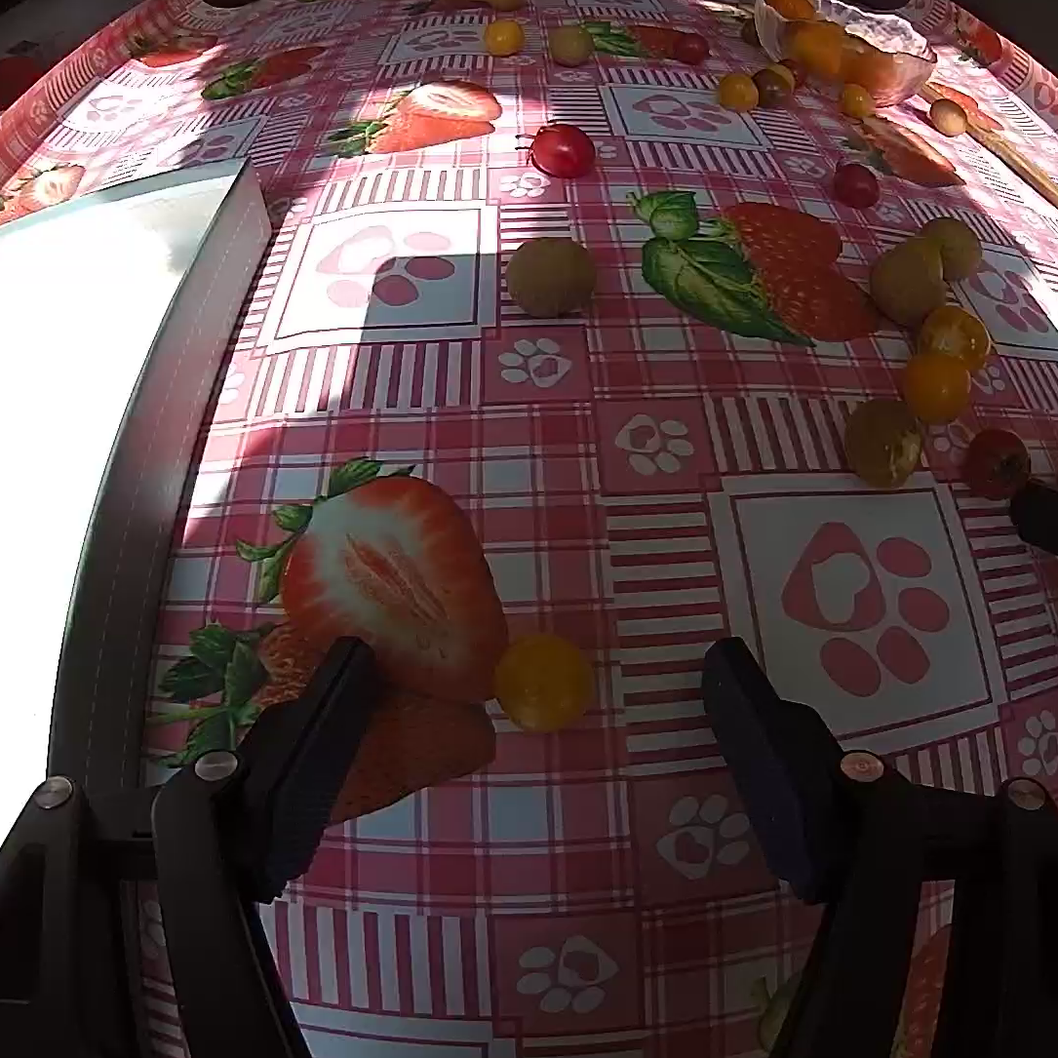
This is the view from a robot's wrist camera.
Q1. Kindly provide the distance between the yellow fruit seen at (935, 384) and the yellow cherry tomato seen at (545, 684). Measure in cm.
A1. Best guess: 13.2 cm.

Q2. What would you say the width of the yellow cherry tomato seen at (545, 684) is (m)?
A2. Approximately 0.019 m.

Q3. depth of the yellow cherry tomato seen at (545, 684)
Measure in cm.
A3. It's about 10.8 cm away.

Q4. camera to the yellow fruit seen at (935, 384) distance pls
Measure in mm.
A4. Somewhere near 141 mm.

